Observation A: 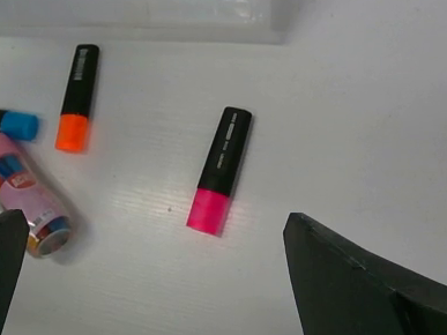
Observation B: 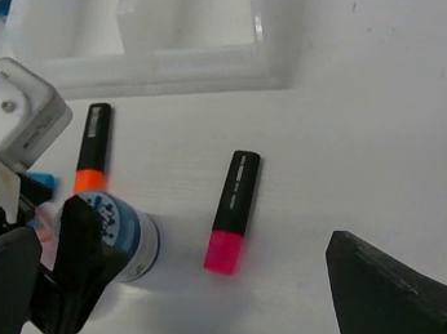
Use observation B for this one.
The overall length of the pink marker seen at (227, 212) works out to 105mm.
